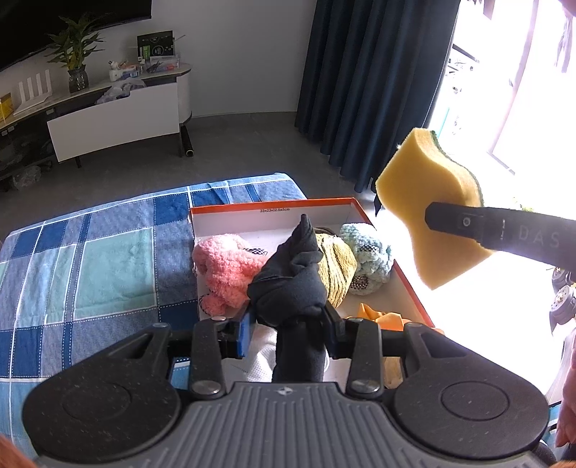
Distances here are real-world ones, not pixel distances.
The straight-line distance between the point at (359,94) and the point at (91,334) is 46.8 in.
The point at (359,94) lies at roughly 38.9 in from the camera.
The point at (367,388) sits 2.4 in from the camera.
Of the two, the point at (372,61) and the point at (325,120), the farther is the point at (325,120).
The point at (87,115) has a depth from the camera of 30.2 in.
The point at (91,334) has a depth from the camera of 9.1 in.
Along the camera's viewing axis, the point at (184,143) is 50.3 in out.
